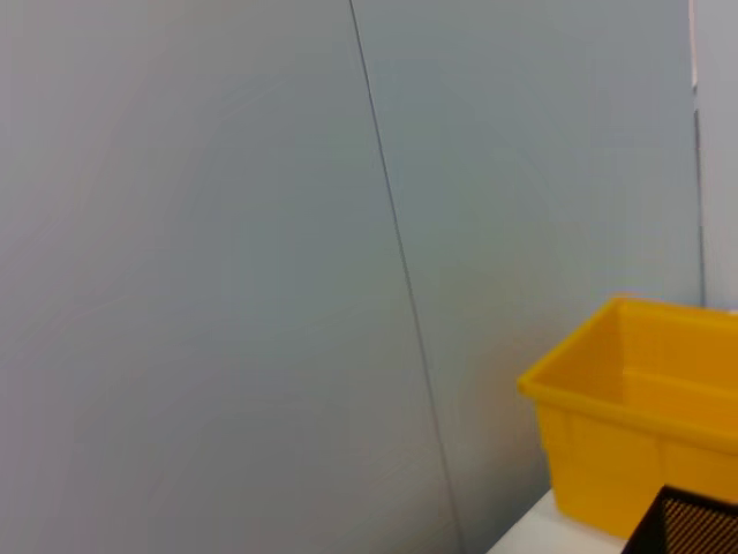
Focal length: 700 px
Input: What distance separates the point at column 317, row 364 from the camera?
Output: 43.1 cm.
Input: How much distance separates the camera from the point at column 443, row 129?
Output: 47.1 cm.
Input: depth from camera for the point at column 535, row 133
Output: 53.6 cm.
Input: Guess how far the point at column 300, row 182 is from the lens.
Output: 40.2 cm.
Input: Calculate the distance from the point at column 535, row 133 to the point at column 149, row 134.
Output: 30.8 cm.
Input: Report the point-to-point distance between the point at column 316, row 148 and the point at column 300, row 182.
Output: 2.3 cm.
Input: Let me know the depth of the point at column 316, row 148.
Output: 40.6 cm.
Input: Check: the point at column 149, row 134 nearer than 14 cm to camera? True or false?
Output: False.
